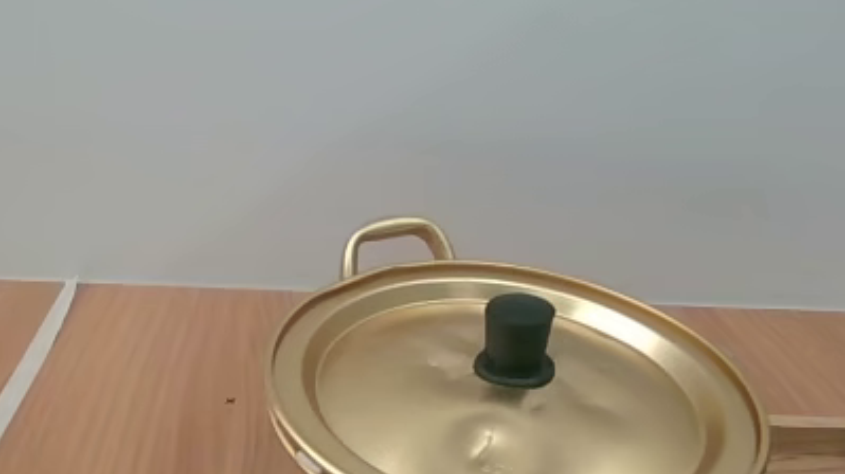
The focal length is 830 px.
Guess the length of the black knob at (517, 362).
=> around 1.2 inches
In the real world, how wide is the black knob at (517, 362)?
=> 0.8 inches
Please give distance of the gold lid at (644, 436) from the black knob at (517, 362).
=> I get 1.8 inches.
